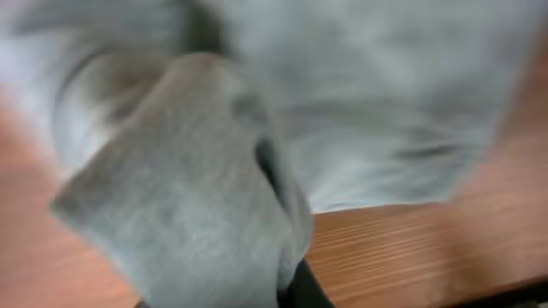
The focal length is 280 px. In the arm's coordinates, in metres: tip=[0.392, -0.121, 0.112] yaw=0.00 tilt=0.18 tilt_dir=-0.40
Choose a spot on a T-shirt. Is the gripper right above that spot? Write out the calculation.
T-shirt: pixel (343, 102)
Where the gripper would land: (245, 119)
Gap right in the image ~ 0.070 m
Gap up in the image ~ 0.011 m
Image right, in the arm's axes = (cos(yaw), sin(yaw)) = (cos(0.00), sin(0.00)) = (1.000, 0.000)
Image up, in the arm's axes = (-sin(yaw), cos(yaw)) = (0.000, 1.000)
Move = gap right * image right + gap up * image up = 0.070 * (1.000, 0.000) + 0.011 * (0.000, 1.000) = (0.070, 0.011) m
Target = tip + move = (0.392, -0.121) + (0.070, 0.011) = (0.462, -0.110) m
Length of the move = sqrt(0.070**2 + 0.011**2) = 0.071 m
Lined up (within 0.02 m)? 0.071 >= 0.02, so no
